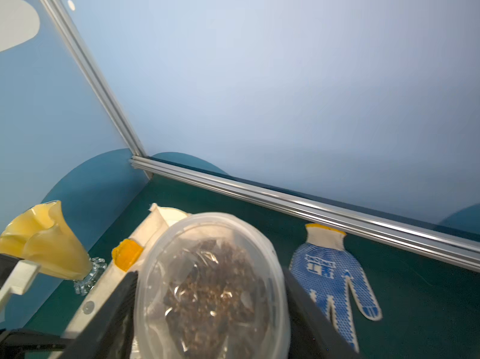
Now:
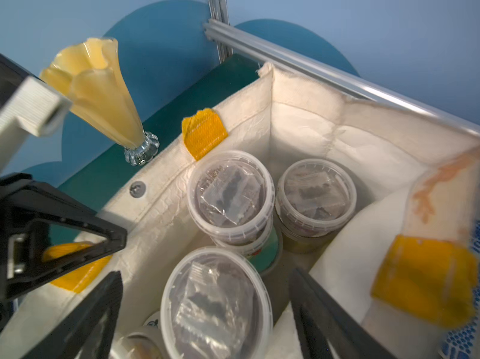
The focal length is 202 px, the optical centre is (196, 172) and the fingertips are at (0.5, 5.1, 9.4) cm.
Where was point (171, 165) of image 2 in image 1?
[110, 282]
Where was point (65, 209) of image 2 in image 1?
[39, 338]
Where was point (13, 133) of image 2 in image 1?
[6, 297]
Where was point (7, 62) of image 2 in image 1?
[5, 258]
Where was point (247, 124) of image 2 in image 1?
[154, 237]
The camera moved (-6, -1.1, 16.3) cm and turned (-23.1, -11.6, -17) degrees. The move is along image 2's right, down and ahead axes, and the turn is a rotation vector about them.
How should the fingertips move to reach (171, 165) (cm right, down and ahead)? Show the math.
Same point in image 1: (110, 282)
Lens distortion: small
With the camera's turn undone = (110, 282) rotated by (23.1, 11.6, 17) degrees = (148, 170)
Parallax in x = 148 - 171 = -23 px
Pixels from centre = 148 - 196 = -48 px
Depth = (focal length * move right - pixels from centre * move ahead) / parallax = (202 * (-6) - (-48) * 16.3) / (-23) = (-1212 - (-782.4)) / (-23) = -429.6 / (-23) = 18.7 cm
Right of the camera = (x - centre x) * depth / focal length = (171 - 196) * 18.7 / 202 = -2.3 cm
Down from the camera = (y - centre y) * depth / focal length = (165 - 172) * 18.7 / 202 = -0.6 cm
From the fingertips = (right, down, depth) - fingertips = (-2.3, -0.6, 18.7) - (0.5, 5.1, 9.4) = (-2.8, -5.7, 9.3) cm
Between the fingers? no
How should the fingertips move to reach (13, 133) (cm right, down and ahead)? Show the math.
Same point in image 1: (6, 297)
Lens distortion: small
With the camera's turn undone = (6, 297) rotated by (23.1, 11.6, 17) degrees = (73, 154)
Parallax in x = 73 - 13 = 60 px
Pixels from centre = 73 - 196 = -123 px
Depth = (focal length * move right - pixels from centre * move ahead) / parallax = (202 * (-6) - (-123) * 16.3) / 60 = (-1212 - (-2004.9)) / 60 = 792.9 / 60 = 13.2 cm
Right of the camera ≈ -12.0 cm
Down from the camera ≈ -2.4 cm
From the fingertips = (right, down, depth) - fingertips = (-12.0, -2.4, 13.2) - (0.5, 5.1, 9.4) = (-12.5, -7.5, 3.8) cm
Between the fingers? no
